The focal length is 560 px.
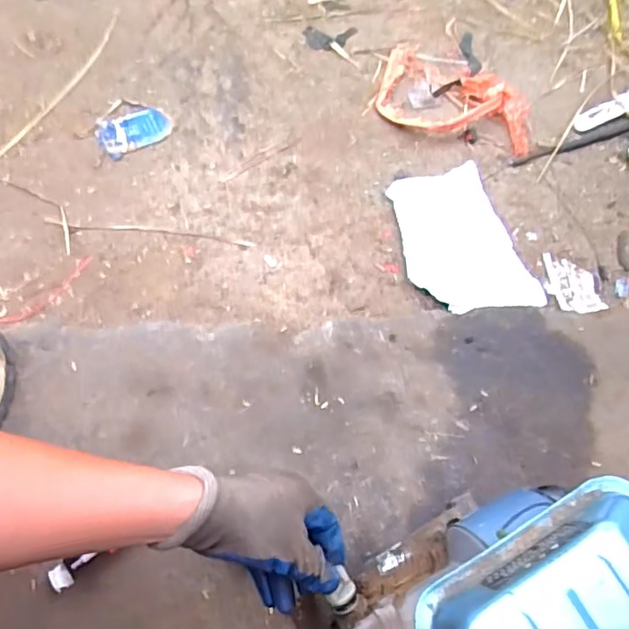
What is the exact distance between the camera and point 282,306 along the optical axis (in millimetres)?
775

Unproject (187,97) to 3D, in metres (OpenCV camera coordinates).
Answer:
(-0.217, -0.371, 0.961)

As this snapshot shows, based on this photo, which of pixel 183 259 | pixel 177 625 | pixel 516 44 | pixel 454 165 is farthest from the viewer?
pixel 516 44

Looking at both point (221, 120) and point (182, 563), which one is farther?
point (221, 120)

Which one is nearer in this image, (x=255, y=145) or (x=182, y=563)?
(x=182, y=563)

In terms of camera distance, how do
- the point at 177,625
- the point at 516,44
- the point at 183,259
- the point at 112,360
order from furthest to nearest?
the point at 516,44 > the point at 183,259 > the point at 112,360 > the point at 177,625

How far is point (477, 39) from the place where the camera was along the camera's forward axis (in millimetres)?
1038

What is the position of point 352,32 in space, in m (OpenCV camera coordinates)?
(0.070, -0.518, 1.035)

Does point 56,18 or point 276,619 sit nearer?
point 276,619

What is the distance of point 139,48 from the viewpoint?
998mm

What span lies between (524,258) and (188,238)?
19.31 inches

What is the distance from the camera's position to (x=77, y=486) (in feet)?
1.097

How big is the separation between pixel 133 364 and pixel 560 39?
96.0 centimetres

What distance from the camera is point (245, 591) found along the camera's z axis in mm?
537

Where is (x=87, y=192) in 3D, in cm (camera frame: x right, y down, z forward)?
(-34.7, -18.6, 86.0)

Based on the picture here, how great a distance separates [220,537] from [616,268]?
27.44 inches

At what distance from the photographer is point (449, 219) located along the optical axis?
830mm

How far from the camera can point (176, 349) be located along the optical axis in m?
0.628

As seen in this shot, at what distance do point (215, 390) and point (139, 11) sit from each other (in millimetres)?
795

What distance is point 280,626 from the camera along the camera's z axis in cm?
52.4

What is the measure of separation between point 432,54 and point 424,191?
32.5 centimetres

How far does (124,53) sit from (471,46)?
62.5cm

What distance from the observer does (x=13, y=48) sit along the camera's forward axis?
101.7cm
